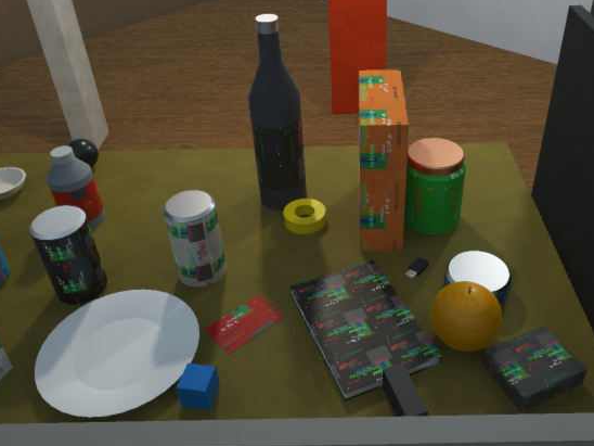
Q: the depth at the can at (195, 238)?
A: 77.4 centimeters
Q: the depth at the bottle at (276, 123)?
A: 85.5 centimeters
Q: the depth at pixel (374, 206)?
A: 81.5 centimeters
Q: the depth at pixel (495, 381)?
A: 67.6 centimeters
Q: the depth at pixel (87, 376)?
A: 72.7 centimeters
